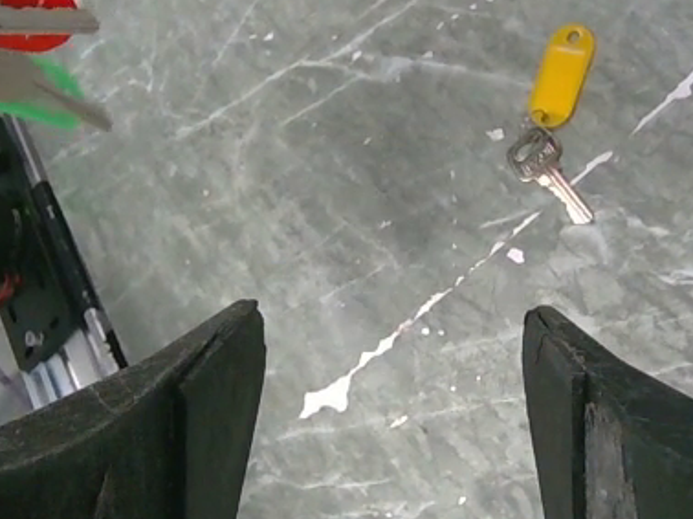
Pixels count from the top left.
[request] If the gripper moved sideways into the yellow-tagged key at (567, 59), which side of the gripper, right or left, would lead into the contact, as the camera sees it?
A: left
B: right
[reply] B
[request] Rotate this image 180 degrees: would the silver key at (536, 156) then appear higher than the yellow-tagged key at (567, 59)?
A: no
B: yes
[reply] B
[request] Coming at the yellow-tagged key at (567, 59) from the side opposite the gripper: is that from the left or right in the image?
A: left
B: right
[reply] B
